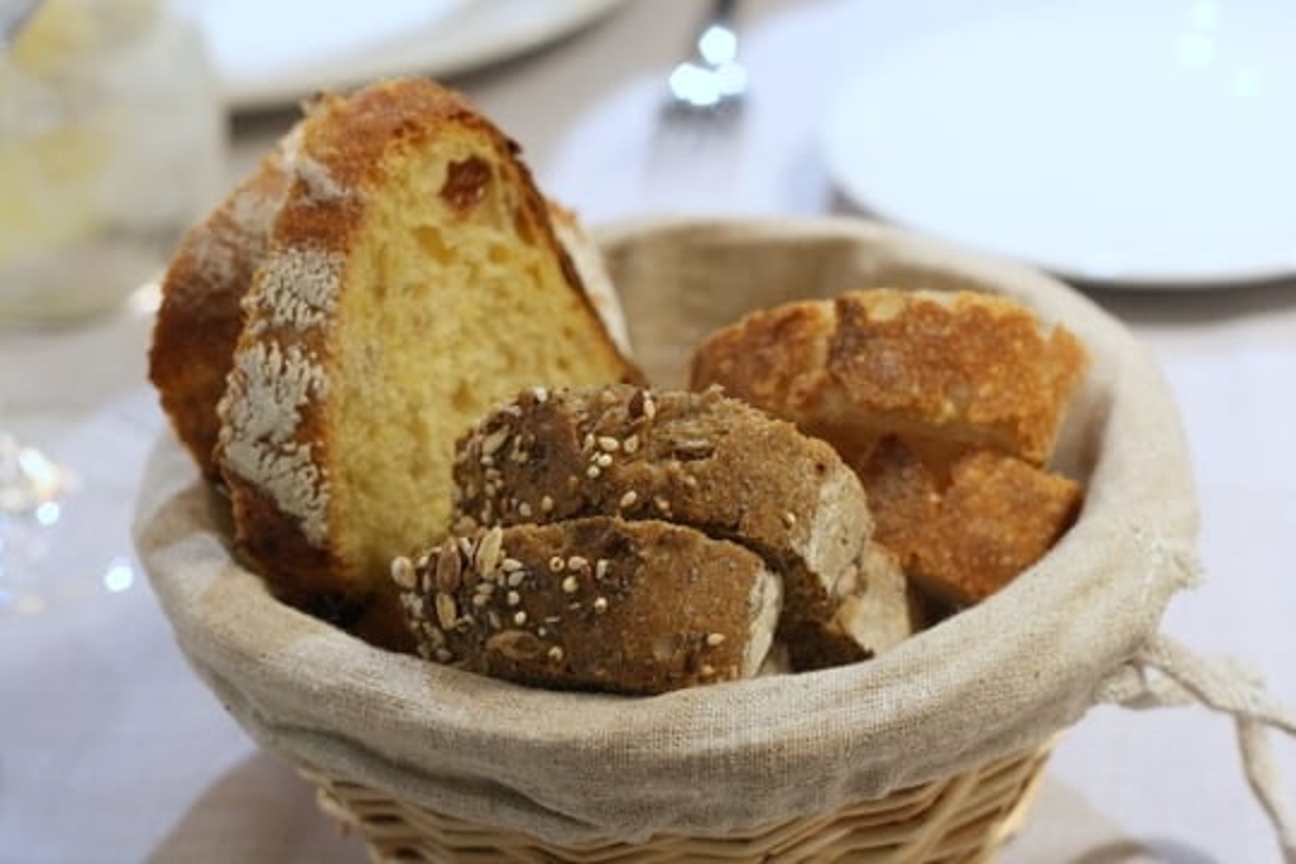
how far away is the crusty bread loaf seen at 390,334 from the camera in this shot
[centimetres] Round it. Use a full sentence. Relative to the camera, the crusty bread loaf seen at 390,334 sits at a depth of 46cm.
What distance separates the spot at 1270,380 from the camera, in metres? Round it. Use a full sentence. The distance between the lens and the spot at 1270,380 is 0.59m.
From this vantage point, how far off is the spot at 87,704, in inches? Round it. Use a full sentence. In camera coordinates, the spot at 87,704 has a depth of 21in.
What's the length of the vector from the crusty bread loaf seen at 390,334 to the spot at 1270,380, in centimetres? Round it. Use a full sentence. The straight-line distance between the crusty bread loaf seen at 390,334 and the spot at 1270,380 is 24cm.
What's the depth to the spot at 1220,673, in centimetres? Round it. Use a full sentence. The distance between the lens and the spot at 1220,673 is 43cm.
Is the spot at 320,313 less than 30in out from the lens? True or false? true
